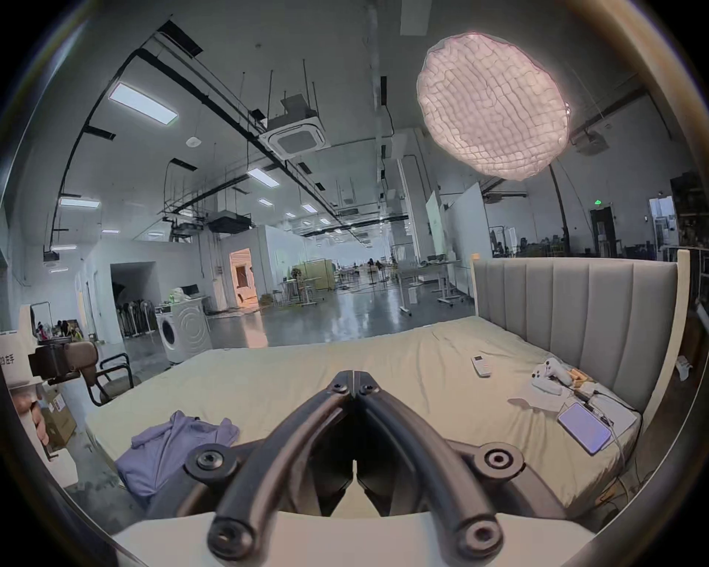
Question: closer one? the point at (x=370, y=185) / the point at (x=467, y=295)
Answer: Going with the point at (x=467, y=295).

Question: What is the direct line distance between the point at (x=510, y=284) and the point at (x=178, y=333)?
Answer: approx 3.31 metres

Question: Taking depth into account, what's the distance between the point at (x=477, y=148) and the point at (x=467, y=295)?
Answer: I'd say 3.16 metres.

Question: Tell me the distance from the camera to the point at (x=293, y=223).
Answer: About 8.08 metres from the camera.

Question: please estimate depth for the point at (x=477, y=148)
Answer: The depth is 0.91 metres.

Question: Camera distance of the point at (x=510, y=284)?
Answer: Looks like 0.78 metres.

